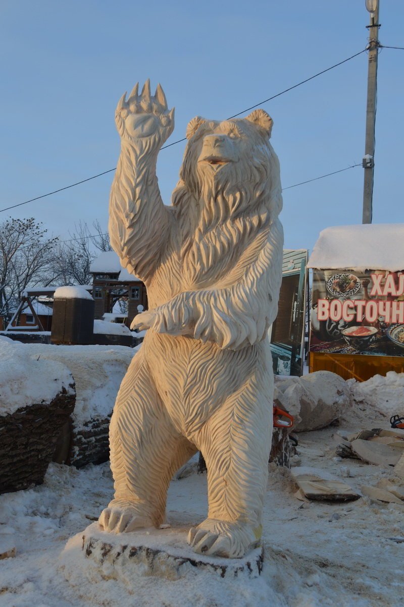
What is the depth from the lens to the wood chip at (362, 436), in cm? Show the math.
Opposite edges: (347, 437), (379, 433)
True size across the view ≈ 36.8 cm
Size in the image = sqrt((379 - 347)^2 + (437 - 433)^2) = 32 px
Focal length ≈ 540 px
Depth = focal length * true size / size in the image = 540 * 36.8 / 32 = 621.0 cm
